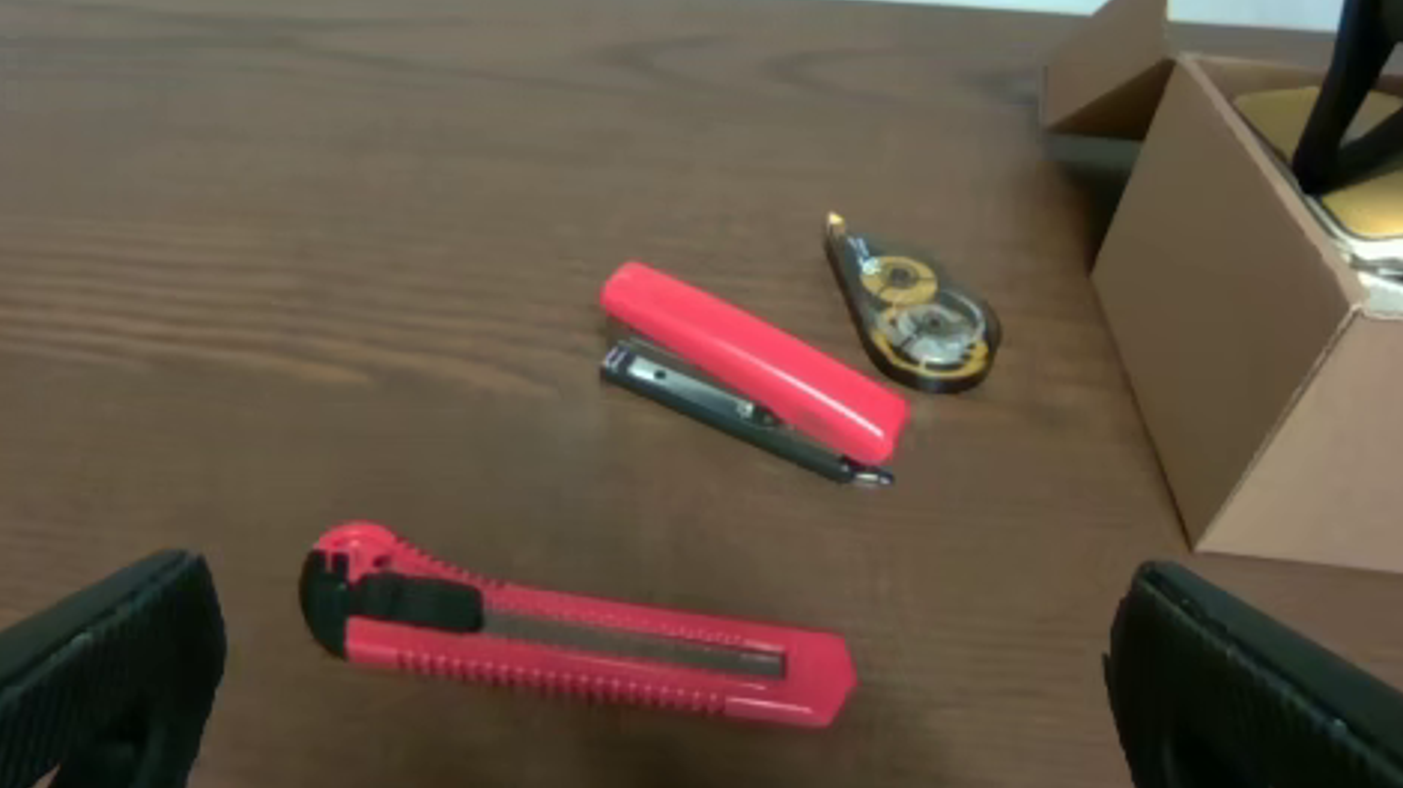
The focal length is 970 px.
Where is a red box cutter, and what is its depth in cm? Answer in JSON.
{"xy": [404, 613], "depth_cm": 24.6}
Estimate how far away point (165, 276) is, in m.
0.362
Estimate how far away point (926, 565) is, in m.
0.281
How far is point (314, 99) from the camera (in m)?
0.468
